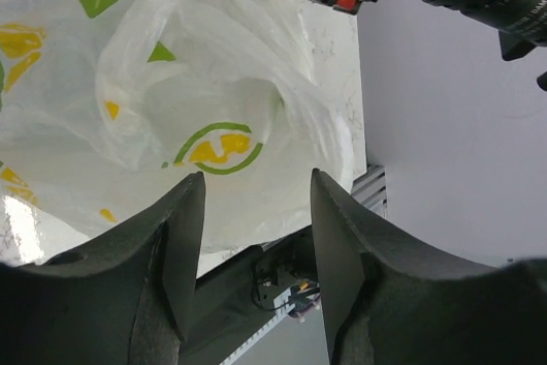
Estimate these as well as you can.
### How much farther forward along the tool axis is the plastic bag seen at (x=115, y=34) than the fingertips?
4.8 centimeters.

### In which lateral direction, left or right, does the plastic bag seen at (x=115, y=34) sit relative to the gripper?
Left.

